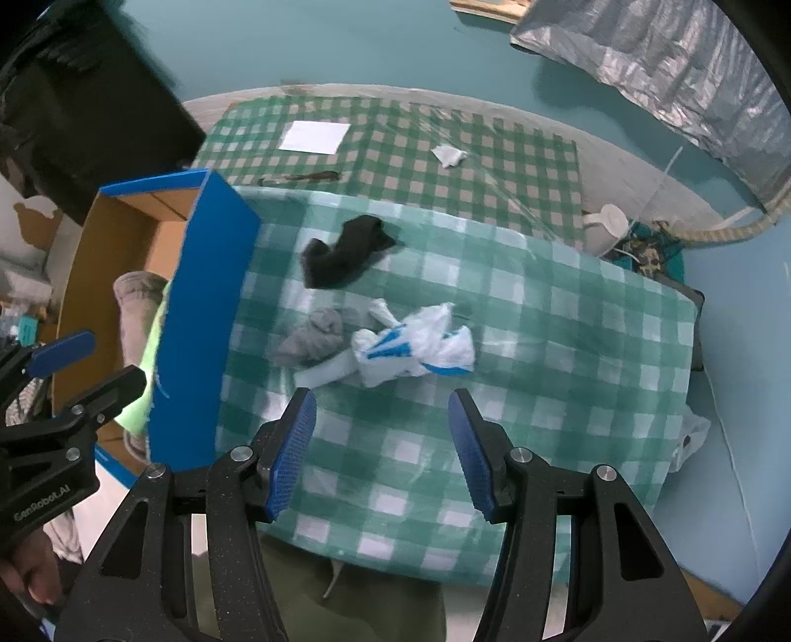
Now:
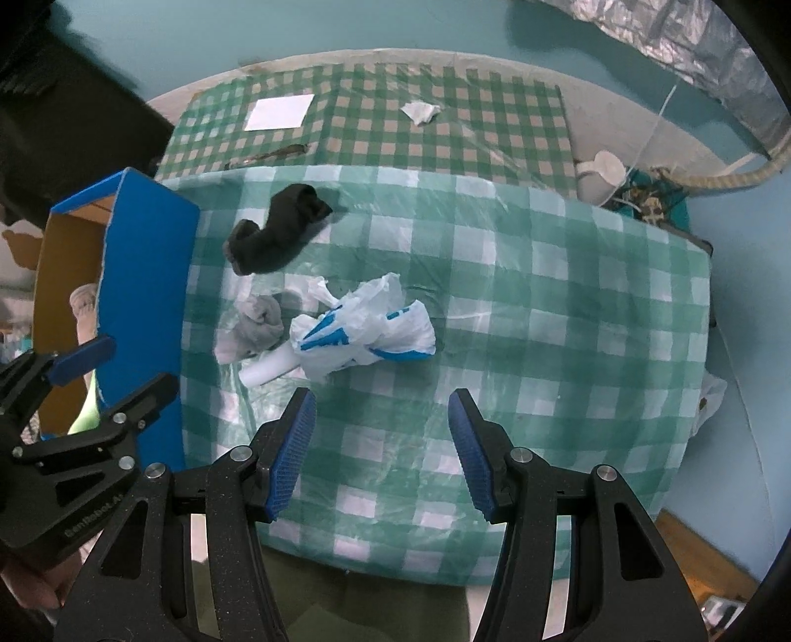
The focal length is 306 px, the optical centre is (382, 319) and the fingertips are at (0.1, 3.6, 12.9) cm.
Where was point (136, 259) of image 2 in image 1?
[206, 256]
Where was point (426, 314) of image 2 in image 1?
[470, 338]
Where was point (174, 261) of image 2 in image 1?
[234, 266]
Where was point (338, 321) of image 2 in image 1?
[404, 337]
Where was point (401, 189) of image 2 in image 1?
[451, 233]
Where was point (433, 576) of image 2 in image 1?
[448, 574]
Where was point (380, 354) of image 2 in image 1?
[430, 368]
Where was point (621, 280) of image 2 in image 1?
[619, 323]
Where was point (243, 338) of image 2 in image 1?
[307, 344]
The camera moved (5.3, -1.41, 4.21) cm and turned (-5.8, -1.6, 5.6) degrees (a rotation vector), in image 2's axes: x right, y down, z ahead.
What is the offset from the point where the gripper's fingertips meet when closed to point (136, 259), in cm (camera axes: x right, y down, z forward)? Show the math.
In image 1: (206, 256)
Lens distortion: too large to triangulate
Estimated depth ≈ 19.3 cm
Right of the camera ≈ -20.9 cm
Down from the camera ≈ -5.1 cm
From the fingertips = (right, down, depth) − fingertips = (-20.9, -5.1, 19.3) − (0.1, 3.6, 12.9) = (-21.0, -8.7, 6.4) cm
Would closing now pinch that exact spot? no
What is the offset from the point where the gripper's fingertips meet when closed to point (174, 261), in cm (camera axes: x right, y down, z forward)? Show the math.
In image 1: (234, 266)
Lens distortion: too large to triangulate
Estimated depth ≈ 24.6 cm
Right of the camera ≈ -20.4 cm
Down from the camera ≈ -5.7 cm
From the fingertips = (right, down, depth) − fingertips = (-20.4, -5.7, 24.6) − (0.1, 3.6, 12.9) = (-20.5, -9.3, 11.7) cm
Would closing now pinch that exact spot? no
